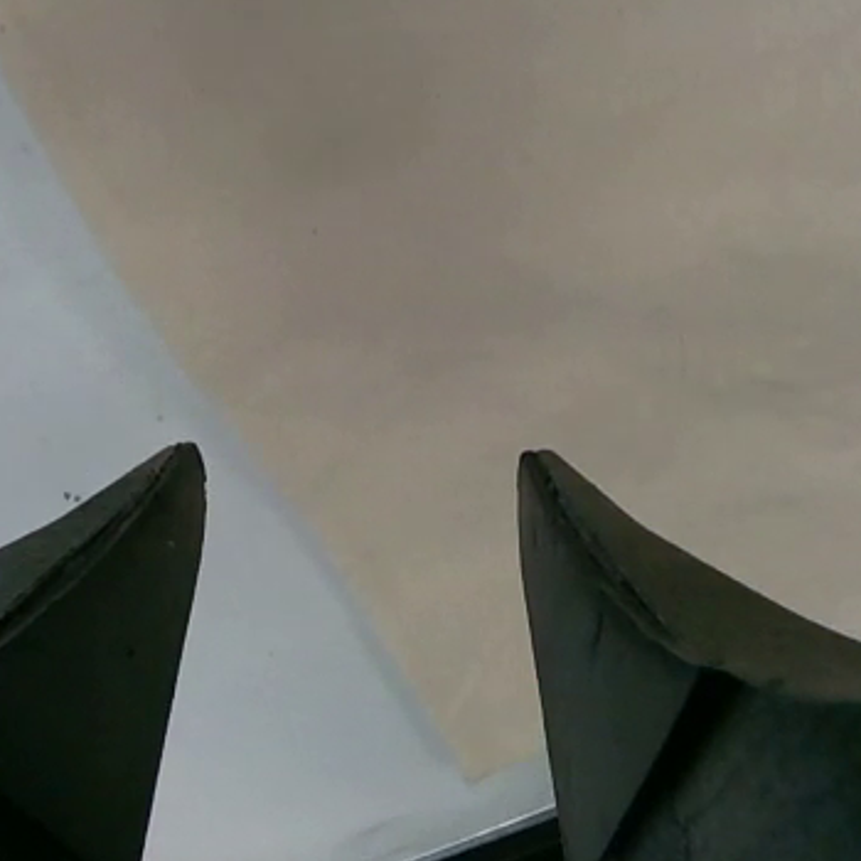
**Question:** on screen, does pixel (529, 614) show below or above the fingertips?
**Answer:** Pixel (529, 614) appears below the fingertips in the picture.

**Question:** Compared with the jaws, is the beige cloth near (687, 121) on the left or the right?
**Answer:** Going by the photo, right.

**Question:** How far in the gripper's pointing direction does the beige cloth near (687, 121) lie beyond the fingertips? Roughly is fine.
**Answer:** 105 millimeters in the pointing direction.

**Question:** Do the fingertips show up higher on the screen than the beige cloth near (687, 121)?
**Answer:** No.

